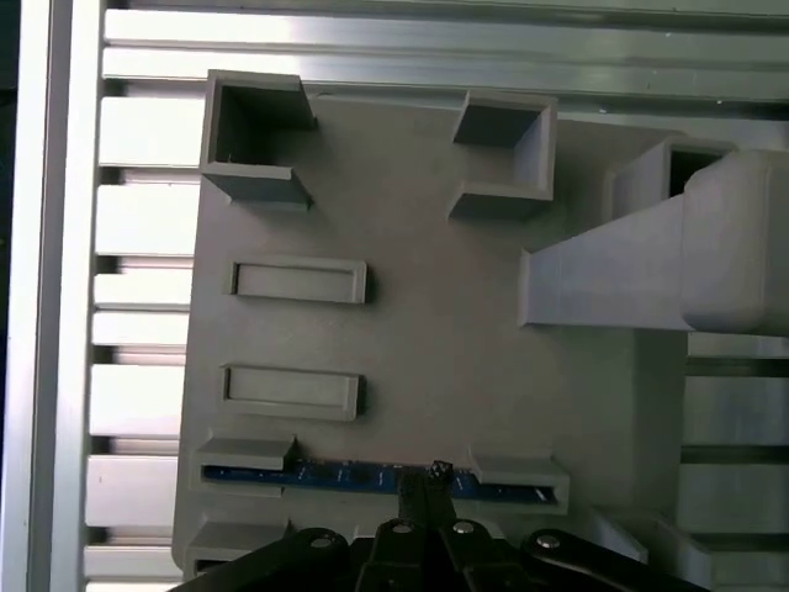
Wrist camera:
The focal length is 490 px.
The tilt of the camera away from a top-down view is 3 degrees.
